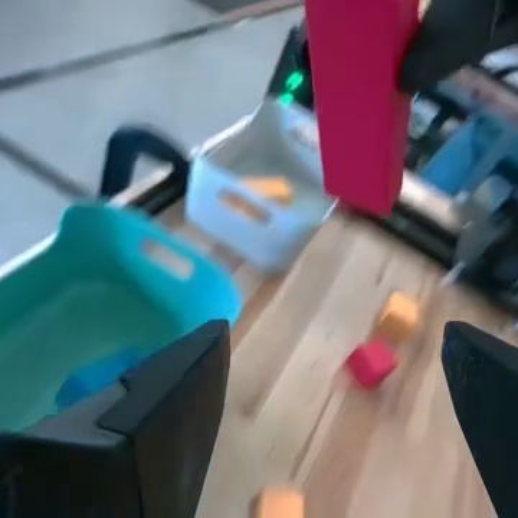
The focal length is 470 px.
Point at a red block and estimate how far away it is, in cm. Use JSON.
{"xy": [371, 364], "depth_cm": 40.1}
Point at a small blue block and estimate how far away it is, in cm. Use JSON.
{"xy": [95, 376], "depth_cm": 30.0}
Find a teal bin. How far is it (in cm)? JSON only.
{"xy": [118, 289], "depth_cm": 37.5}
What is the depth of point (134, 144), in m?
0.474
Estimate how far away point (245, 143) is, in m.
0.557
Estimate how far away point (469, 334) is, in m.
0.096
